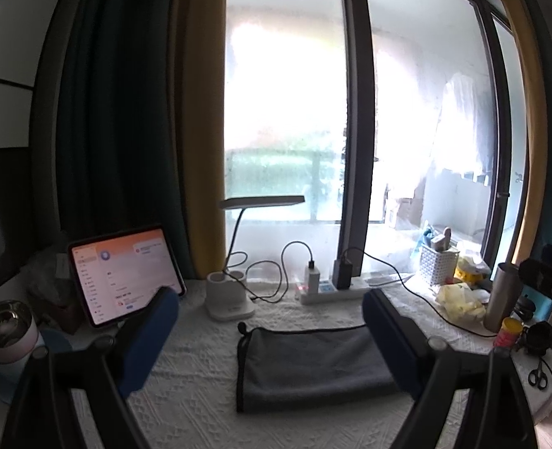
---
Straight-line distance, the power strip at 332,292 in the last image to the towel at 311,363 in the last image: 23.8 centimeters.
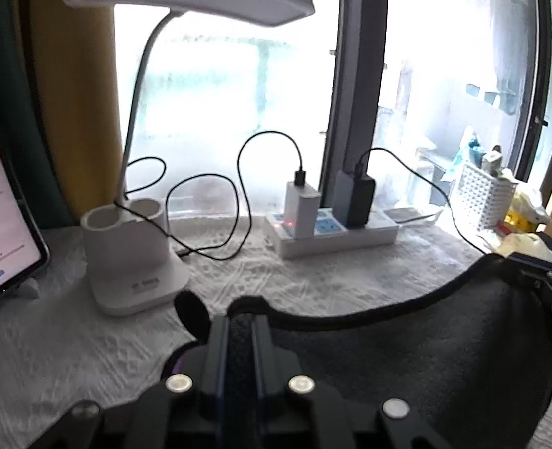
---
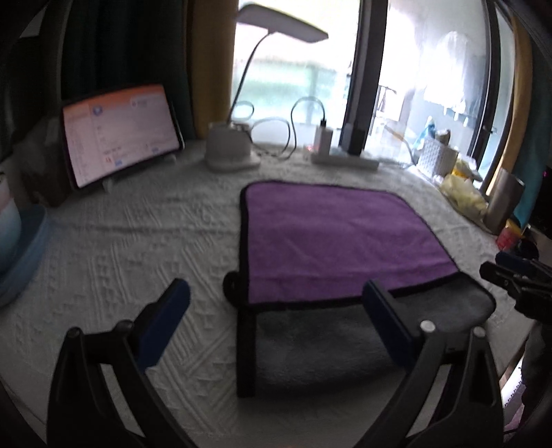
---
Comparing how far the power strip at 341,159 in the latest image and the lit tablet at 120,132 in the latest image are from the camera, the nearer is the lit tablet.
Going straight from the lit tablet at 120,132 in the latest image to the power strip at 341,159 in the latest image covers 46.3 centimeters.
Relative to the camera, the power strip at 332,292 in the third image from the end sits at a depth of 59.7 centimeters.
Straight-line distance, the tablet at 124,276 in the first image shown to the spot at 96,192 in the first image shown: 23.8 centimeters.
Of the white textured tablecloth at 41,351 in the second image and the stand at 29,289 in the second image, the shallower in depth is the white textured tablecloth.
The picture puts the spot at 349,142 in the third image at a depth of 44.8 centimeters.
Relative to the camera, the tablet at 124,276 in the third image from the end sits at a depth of 45.3 centimeters.
